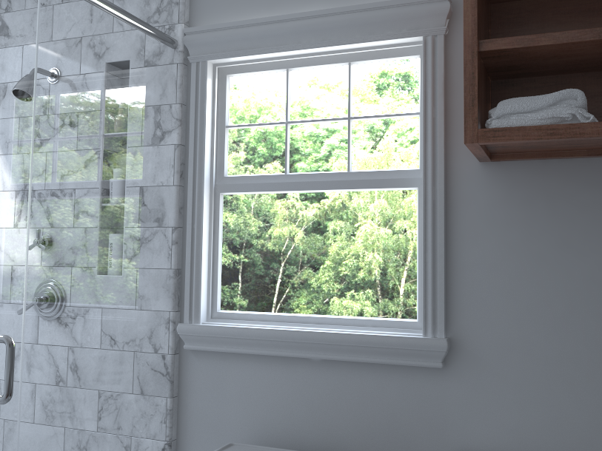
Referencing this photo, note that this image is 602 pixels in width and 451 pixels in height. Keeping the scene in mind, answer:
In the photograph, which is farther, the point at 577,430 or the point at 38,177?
the point at 38,177

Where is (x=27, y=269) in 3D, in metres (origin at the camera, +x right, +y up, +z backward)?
(-1.96, -0.32, -4.74)

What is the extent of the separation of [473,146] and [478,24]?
1.15 ft

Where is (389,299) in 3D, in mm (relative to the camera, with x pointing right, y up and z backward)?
(1938, -1604, -14351)

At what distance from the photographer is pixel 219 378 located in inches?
97.5

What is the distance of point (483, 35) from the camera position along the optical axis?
1977 millimetres

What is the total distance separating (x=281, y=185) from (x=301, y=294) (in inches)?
484

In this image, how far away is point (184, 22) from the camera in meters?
2.59

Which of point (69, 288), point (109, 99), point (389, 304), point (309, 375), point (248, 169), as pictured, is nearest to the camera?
point (309, 375)

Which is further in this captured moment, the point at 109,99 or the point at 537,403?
the point at 109,99

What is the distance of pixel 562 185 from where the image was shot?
2.06 m

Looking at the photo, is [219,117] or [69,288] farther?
[69,288]

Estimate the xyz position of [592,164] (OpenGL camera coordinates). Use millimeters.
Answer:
(905, 190, -2032)

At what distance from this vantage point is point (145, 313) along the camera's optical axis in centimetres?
510

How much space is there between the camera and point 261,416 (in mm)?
2404

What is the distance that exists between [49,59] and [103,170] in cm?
114

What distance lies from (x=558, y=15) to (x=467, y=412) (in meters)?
1.31

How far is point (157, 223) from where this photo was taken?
5.56 m

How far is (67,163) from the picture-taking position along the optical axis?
532 centimetres

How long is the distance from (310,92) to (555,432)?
1432cm

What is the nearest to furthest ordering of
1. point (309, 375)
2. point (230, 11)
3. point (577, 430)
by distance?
1. point (577, 430)
2. point (309, 375)
3. point (230, 11)

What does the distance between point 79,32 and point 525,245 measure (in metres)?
5.04

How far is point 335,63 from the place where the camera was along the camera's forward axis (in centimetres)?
245
